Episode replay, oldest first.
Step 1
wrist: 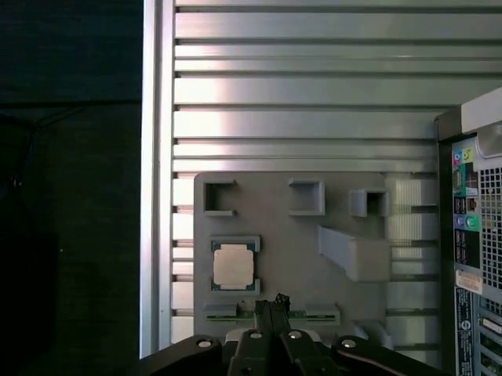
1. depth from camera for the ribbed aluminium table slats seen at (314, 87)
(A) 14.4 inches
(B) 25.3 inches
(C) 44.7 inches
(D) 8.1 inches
A
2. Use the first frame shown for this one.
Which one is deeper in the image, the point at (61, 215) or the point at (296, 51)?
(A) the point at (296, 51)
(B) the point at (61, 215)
B
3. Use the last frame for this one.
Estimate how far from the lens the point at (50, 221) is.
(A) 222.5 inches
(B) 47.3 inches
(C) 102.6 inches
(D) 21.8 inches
B
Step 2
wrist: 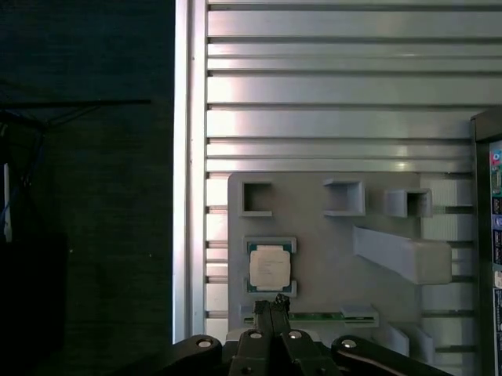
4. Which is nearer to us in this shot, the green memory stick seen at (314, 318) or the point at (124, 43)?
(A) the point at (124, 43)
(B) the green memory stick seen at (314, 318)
B
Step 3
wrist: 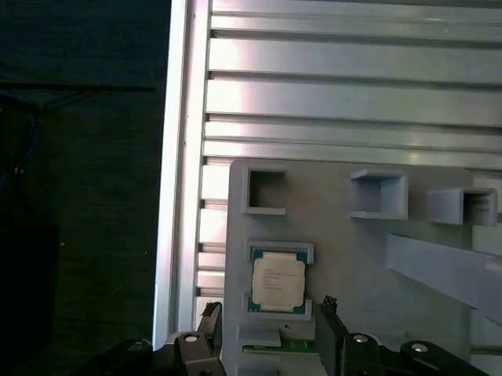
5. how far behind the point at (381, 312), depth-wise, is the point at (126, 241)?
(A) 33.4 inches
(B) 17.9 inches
A
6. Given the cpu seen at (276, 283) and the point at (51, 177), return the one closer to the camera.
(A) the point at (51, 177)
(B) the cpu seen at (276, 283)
B
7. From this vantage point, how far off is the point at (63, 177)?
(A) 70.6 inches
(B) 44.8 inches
B
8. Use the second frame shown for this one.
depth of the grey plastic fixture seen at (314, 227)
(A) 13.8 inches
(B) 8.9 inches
A
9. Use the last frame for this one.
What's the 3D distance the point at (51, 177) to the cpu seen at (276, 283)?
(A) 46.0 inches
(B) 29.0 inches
A
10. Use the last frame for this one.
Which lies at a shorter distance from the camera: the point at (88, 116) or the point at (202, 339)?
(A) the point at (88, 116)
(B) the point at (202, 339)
B
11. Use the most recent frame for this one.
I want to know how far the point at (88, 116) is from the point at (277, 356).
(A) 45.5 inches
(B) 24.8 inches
A
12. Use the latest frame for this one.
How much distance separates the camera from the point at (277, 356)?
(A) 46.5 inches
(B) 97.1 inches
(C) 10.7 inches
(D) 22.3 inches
C
